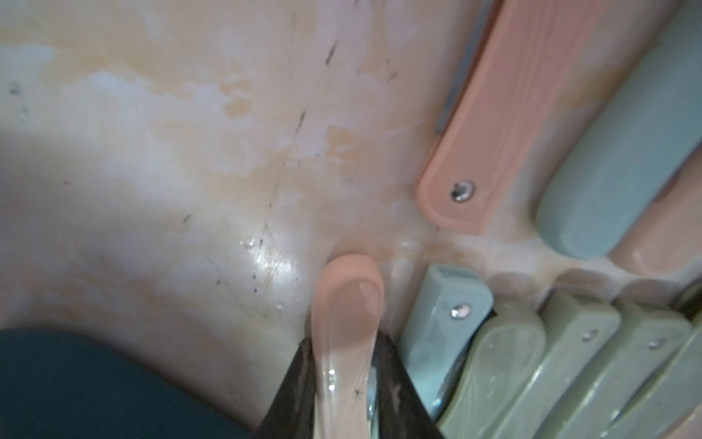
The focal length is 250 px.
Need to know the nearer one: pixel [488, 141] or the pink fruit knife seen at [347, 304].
Pixel [488, 141].
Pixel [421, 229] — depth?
Around 0.077 m.
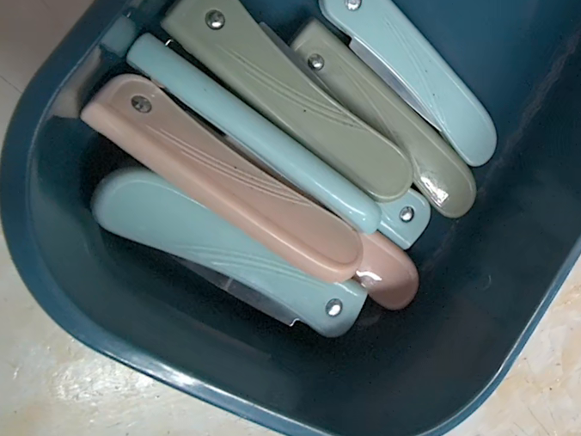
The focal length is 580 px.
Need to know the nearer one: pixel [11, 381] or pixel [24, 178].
Pixel [24, 178].
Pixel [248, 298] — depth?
Around 0.222 m.
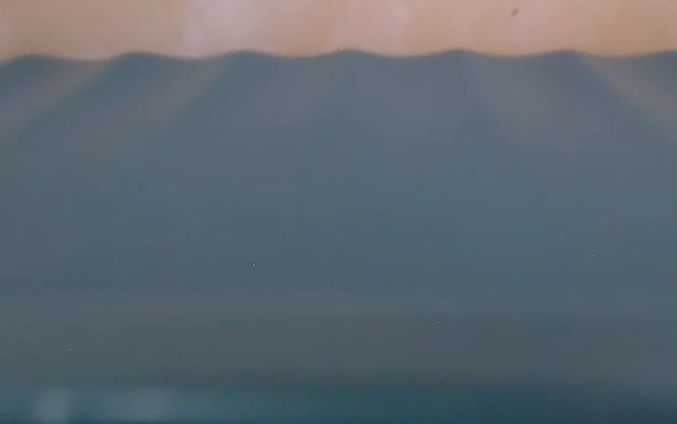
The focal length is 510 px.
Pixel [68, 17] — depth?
Around 0.086 m.
